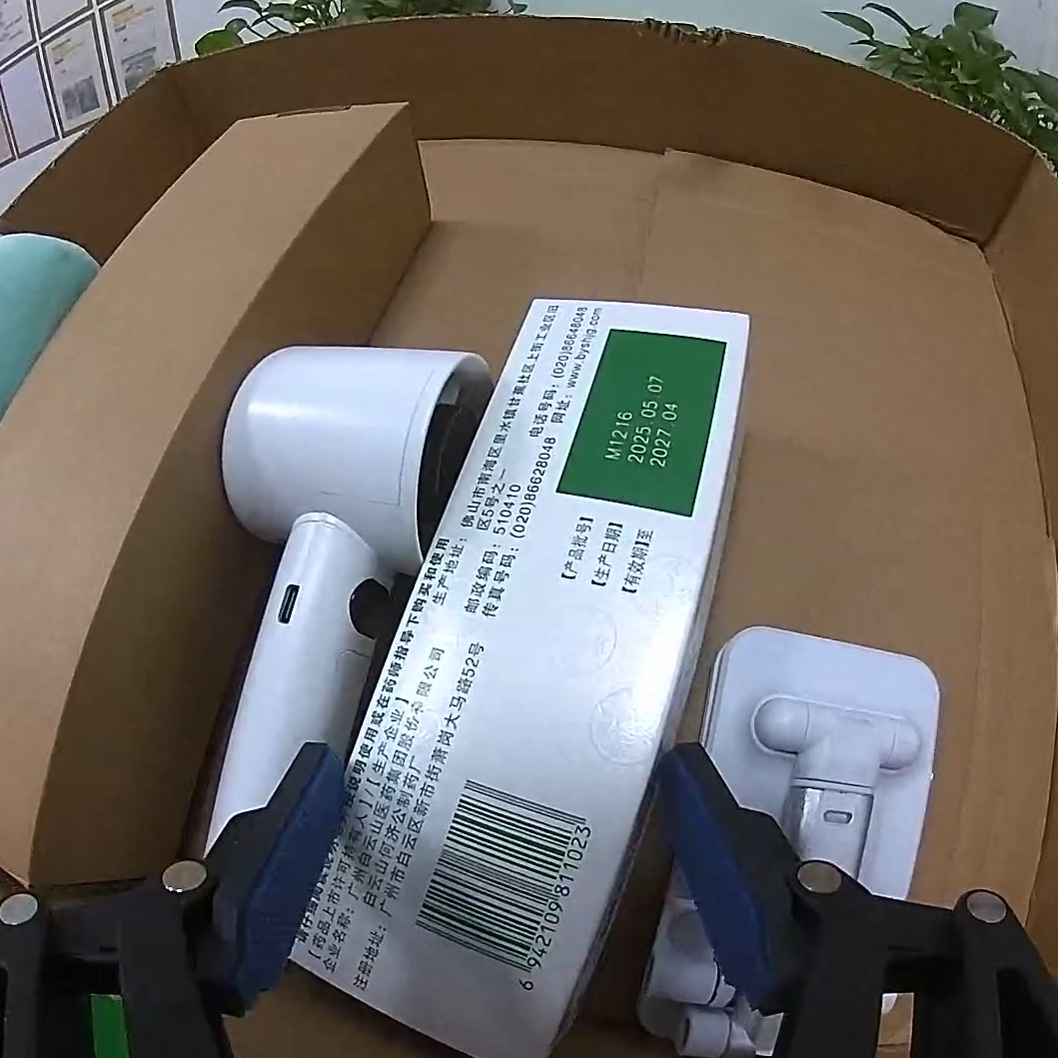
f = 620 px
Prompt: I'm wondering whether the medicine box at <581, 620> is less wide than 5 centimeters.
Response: no

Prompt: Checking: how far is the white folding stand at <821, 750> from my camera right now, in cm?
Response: 13.0 centimeters

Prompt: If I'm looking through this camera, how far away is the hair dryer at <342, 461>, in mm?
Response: 138 millimeters

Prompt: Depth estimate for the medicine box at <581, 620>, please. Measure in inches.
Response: 5.1 inches

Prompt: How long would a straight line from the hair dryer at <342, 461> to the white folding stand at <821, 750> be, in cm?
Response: 13.2 centimeters

